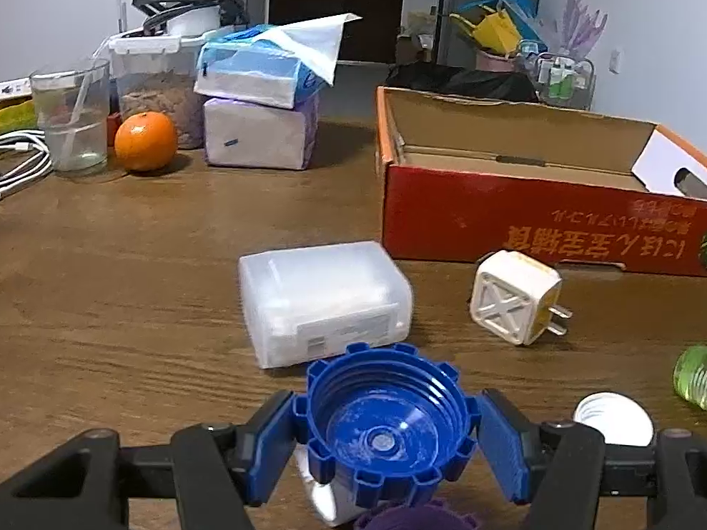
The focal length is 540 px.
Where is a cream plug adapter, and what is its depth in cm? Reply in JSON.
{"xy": [515, 298], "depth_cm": 29.6}
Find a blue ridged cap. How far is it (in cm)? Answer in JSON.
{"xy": [386, 426], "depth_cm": 15.3}
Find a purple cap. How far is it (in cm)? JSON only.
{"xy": [418, 526], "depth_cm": 18.4}
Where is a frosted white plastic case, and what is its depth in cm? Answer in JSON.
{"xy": [325, 301], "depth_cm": 26.8}
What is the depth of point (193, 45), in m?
0.466
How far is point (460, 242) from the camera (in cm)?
37.0
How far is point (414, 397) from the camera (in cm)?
15.9
